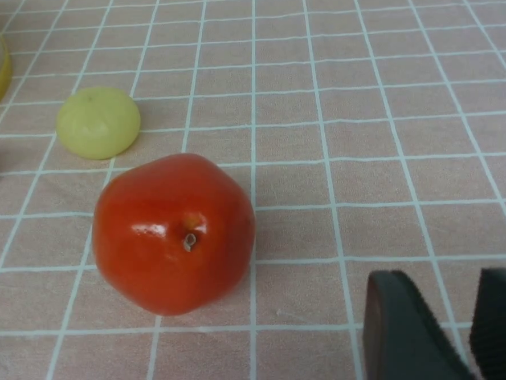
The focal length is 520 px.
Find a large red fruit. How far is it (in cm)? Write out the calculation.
Location: (174, 212)
Edge pixels: (97, 265), (251, 205)
Size in the image = √((251 − 97)² + (265 − 205)²) = 165 px
Actual size ≈ 7.7 cm
Depth = focal length × actual size / size in the image = 520 × 7.7 / 165 = 24.3 cm
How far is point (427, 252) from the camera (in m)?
0.286
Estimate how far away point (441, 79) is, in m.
0.396
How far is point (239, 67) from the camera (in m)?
0.429
